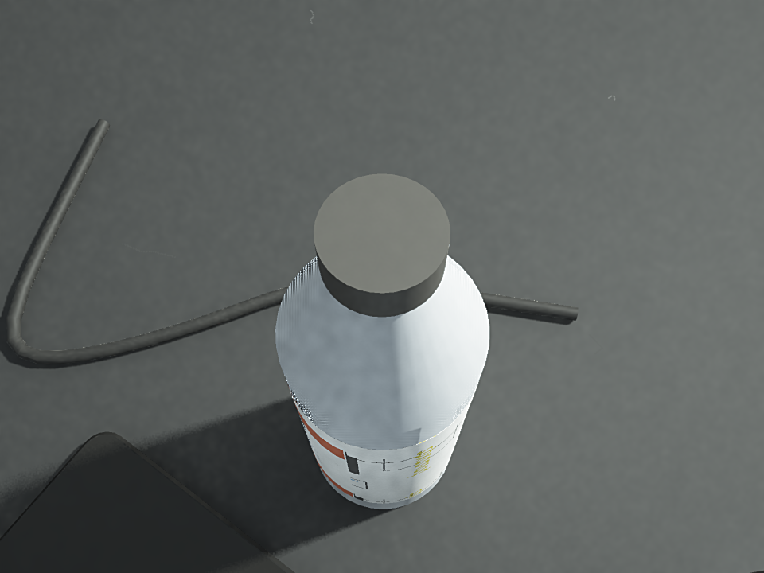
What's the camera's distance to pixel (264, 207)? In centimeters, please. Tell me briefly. The depth is 38.3 cm.
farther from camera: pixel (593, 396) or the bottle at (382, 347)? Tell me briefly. Pixel (593, 396) is further.
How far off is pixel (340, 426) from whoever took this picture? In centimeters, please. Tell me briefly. Estimated at 20.2 cm.
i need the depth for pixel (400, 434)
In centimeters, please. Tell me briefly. It's roughly 20.3 cm from the lens.
